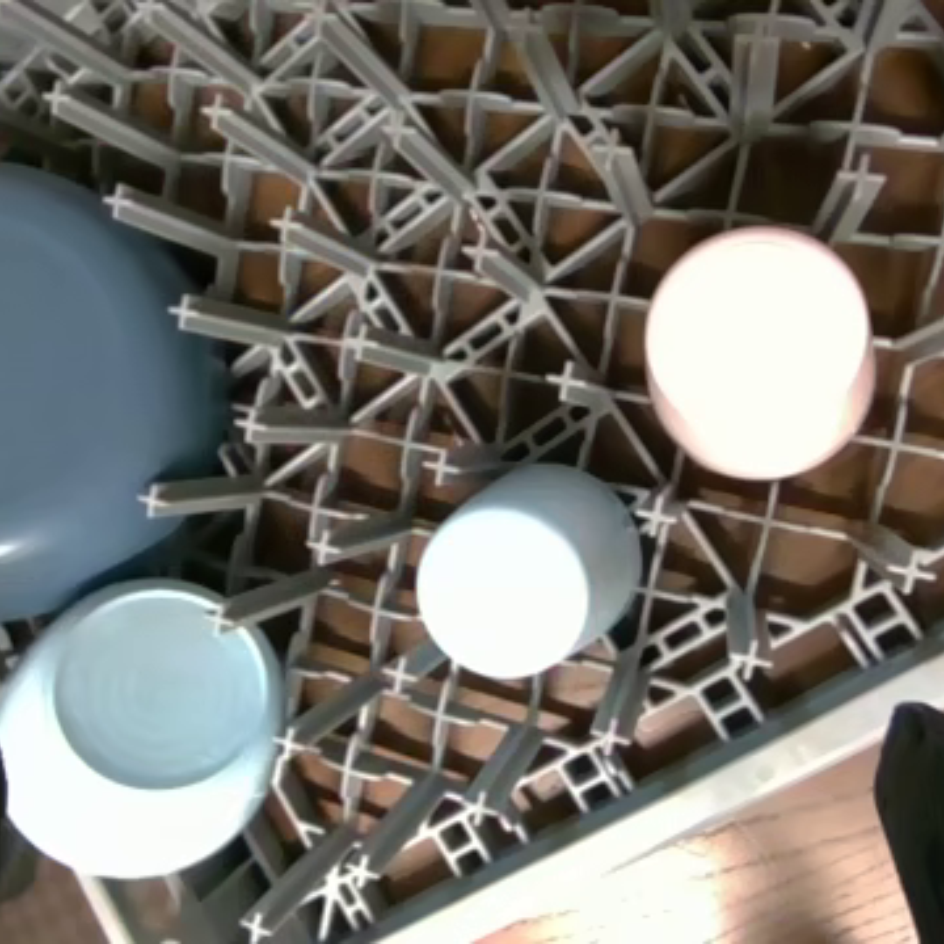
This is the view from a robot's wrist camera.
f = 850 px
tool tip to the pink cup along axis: 15.3 centimetres
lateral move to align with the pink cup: 8.4 centimetres right
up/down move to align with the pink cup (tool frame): 0.8 centimetres up
